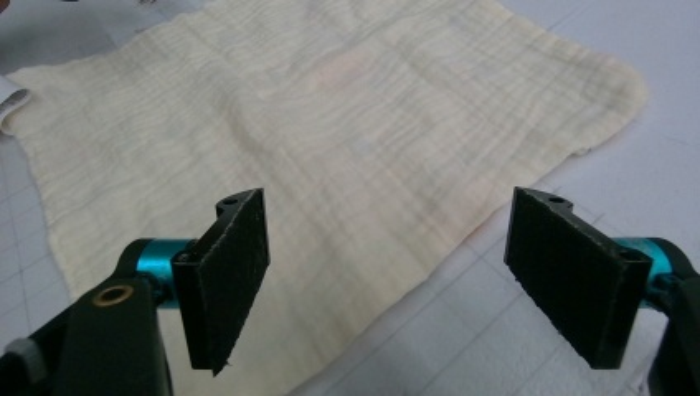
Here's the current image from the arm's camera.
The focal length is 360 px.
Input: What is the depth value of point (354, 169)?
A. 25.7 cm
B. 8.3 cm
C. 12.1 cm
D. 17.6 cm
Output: D.
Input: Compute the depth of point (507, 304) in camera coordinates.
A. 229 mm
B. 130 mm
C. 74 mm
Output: B.
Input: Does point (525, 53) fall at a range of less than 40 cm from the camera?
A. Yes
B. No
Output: A.
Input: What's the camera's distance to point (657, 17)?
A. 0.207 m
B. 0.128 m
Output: A.
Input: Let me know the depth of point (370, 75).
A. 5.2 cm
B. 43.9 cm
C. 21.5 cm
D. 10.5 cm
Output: C.
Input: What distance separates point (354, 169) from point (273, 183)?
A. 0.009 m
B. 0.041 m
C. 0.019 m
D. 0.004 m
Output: B.
